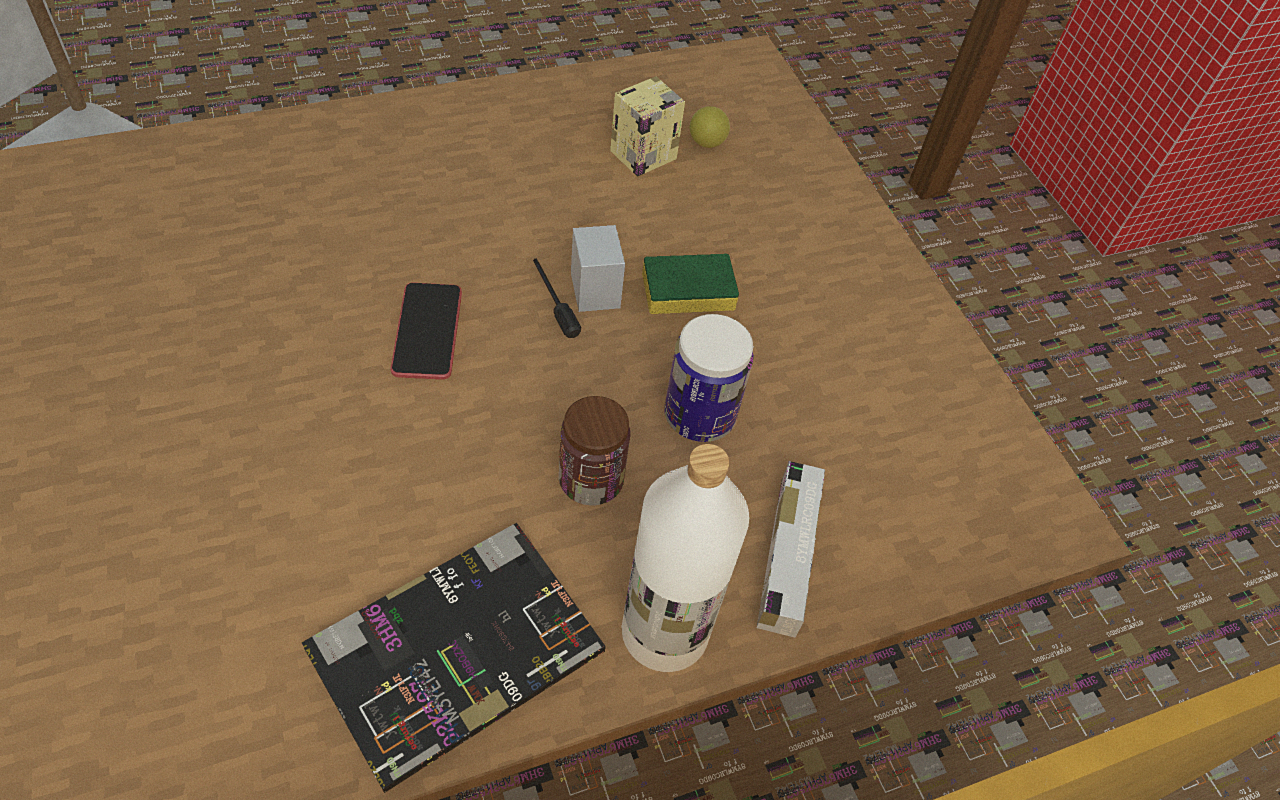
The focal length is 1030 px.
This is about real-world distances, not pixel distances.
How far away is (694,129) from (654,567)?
2.569 feet

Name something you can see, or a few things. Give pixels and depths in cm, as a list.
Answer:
- book (451,653): 98.1 cm
- phone (427,331): 121.7 cm

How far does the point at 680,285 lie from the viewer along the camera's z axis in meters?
1.266

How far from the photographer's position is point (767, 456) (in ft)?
3.819

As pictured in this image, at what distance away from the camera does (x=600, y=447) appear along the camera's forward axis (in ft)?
3.340

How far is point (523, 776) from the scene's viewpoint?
182.7 cm

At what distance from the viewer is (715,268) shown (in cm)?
128.9

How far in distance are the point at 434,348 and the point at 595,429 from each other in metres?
0.277

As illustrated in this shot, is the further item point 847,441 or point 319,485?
point 847,441

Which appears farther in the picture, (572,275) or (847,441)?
(572,275)

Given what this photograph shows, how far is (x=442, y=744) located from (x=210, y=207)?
0.772 m

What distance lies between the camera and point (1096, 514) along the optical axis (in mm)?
1157

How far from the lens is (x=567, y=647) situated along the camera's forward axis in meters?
0.995

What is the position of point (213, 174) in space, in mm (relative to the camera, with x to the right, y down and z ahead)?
(-559, -296, 1352)

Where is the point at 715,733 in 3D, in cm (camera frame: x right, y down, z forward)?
(13.9, 61.6, 190.3)

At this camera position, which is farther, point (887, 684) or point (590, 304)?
point (887, 684)

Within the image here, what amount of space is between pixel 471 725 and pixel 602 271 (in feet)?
1.761

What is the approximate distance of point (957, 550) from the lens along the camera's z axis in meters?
1.113
